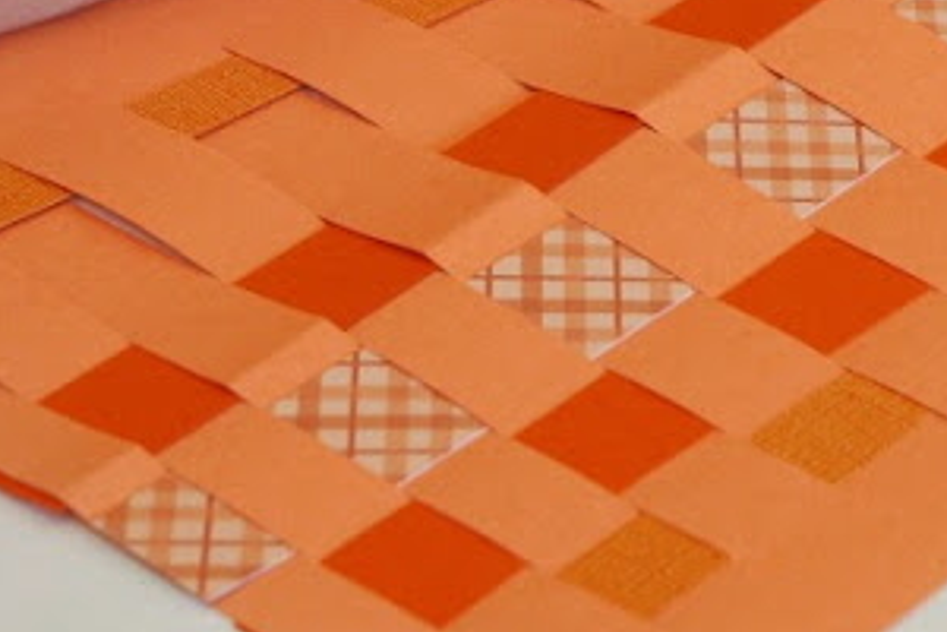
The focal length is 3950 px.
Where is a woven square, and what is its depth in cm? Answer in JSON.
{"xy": [582, 285], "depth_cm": 70.7}
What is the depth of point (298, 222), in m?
0.732
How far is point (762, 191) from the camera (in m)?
0.721
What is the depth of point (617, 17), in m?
0.769
